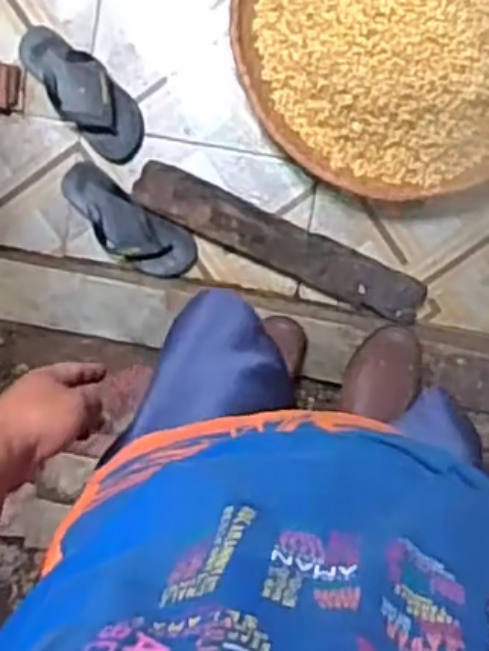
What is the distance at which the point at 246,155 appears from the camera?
1.481 m

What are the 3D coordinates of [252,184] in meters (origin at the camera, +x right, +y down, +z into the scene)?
(0.015, -0.234, 1.487)

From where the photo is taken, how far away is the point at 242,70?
4.671 feet

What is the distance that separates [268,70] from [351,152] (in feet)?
0.614

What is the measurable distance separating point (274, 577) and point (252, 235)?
111.6cm

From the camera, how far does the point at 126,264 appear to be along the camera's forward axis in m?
1.499

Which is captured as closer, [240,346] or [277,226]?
[240,346]

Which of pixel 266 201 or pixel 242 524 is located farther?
pixel 266 201

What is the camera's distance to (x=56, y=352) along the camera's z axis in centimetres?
141.3

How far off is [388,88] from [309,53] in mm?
142

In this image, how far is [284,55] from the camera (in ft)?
4.666

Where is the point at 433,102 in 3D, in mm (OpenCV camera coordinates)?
(286, -336, 1338)

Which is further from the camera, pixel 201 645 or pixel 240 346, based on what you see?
pixel 240 346

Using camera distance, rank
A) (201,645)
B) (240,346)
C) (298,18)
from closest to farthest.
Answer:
(201,645)
(240,346)
(298,18)

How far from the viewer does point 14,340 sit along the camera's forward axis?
1.414 m

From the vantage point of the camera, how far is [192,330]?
2.837 feet

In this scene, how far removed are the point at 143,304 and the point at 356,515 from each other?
98.3 centimetres

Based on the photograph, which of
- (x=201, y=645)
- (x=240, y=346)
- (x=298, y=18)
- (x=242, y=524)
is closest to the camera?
(x=201, y=645)

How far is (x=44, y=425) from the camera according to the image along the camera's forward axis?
62.4cm

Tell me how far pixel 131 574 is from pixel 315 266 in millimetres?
1087

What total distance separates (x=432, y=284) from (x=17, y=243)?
2.331ft

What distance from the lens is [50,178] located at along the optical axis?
4.973 ft

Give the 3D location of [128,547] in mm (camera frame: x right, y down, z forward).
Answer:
(-56, 107, 423)
